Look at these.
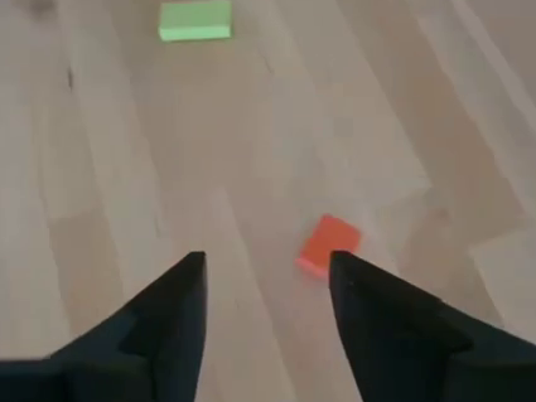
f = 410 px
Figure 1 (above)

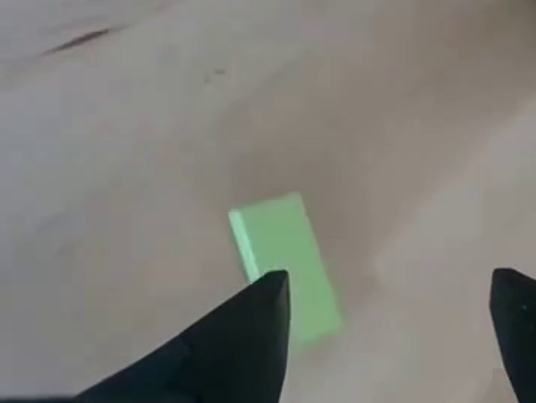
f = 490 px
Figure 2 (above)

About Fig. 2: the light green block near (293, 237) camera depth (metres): 0.217
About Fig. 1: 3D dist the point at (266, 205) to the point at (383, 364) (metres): 0.226
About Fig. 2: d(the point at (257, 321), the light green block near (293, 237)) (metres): 0.136
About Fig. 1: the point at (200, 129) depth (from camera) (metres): 0.323
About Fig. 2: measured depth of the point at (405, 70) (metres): 0.253
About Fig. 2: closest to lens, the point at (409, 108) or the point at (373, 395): point at (373, 395)
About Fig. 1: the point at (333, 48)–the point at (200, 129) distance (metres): 0.126
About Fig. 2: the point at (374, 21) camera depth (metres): 0.252
